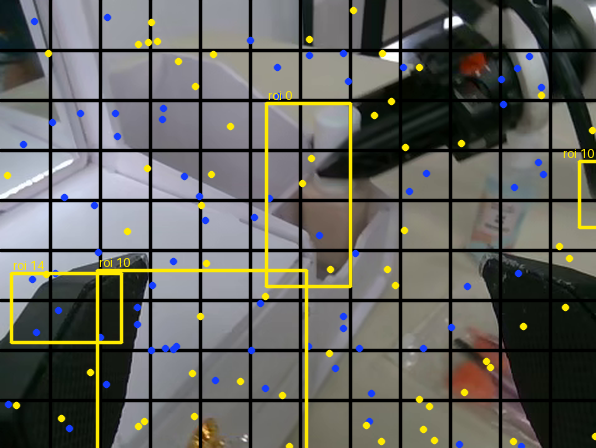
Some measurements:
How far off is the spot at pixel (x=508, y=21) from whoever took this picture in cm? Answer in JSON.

{"answer_cm": 23.4}

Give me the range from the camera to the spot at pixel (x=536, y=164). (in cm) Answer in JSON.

{"answer_cm": 31.3}

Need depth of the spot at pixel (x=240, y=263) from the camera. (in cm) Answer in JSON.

{"answer_cm": 18.6}

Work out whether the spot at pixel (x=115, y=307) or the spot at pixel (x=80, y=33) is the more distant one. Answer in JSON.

{"answer": "spot at pixel (x=80, y=33)"}

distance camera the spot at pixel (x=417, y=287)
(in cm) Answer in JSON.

{"answer_cm": 35.0}

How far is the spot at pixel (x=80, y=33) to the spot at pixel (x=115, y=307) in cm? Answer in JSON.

{"answer_cm": 17.0}

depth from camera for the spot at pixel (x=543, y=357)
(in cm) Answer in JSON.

{"answer_cm": 8.2}

